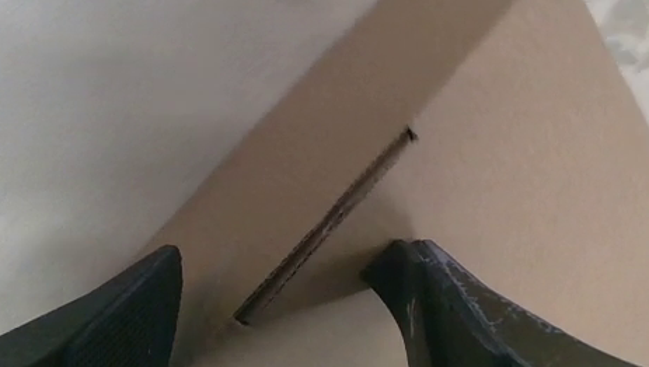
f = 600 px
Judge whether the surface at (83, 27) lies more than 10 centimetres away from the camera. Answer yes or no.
yes
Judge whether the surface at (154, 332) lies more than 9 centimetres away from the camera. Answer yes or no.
yes
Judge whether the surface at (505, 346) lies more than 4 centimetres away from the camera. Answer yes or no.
yes
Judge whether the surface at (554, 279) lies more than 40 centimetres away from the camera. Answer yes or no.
no
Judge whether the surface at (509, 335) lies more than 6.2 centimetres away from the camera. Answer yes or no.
yes
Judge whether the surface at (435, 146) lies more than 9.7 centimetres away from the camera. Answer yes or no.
yes
